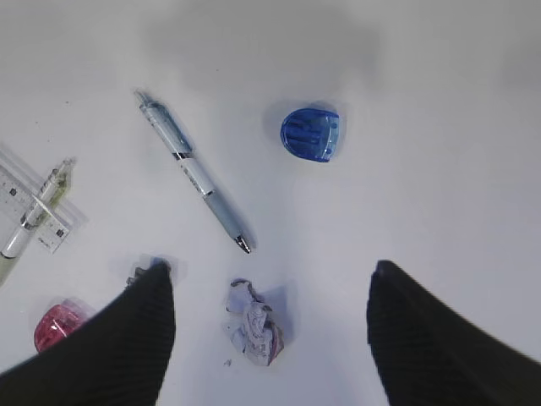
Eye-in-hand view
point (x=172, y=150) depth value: 0.314 m
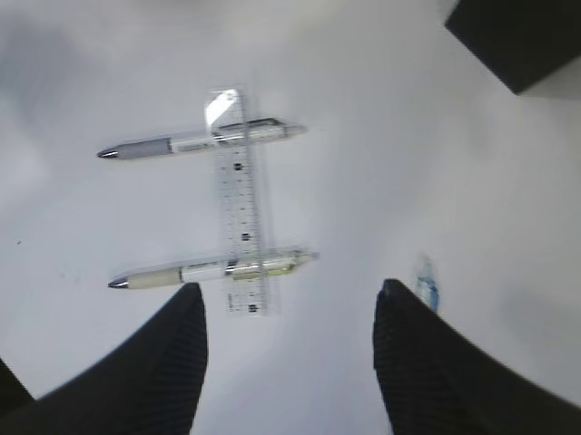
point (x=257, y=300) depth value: 0.321 m
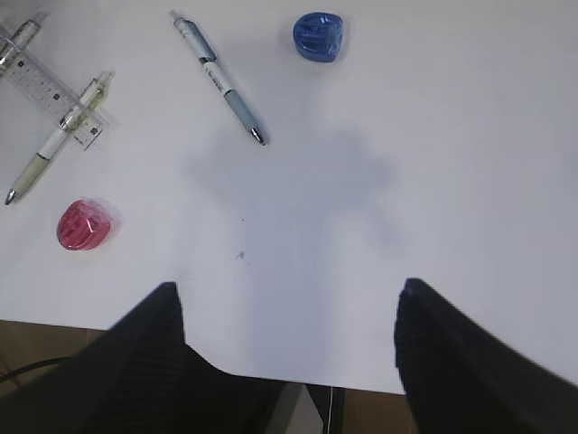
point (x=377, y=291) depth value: 0.356 m
